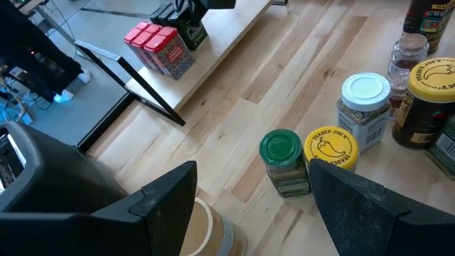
1. To get to the white-lidded jar seen at column 362, row 104, must the green-lidded jar seen at column 280, row 146 move right or left in the picture?
right
2. Please state whether the white-lidded jar seen at column 362, row 104 is down or up from the yellow-lidded jar seen at column 330, row 145 in the image frame.
up
3. Image-space vertical direction needed to move the green-lidded jar seen at column 280, row 146 onto the white-lidded jar seen at column 362, row 104: up or down?
up
4. Is the gripper located right or left of the yellow-lidded jar seen at column 330, row 145 in the camera view?
left
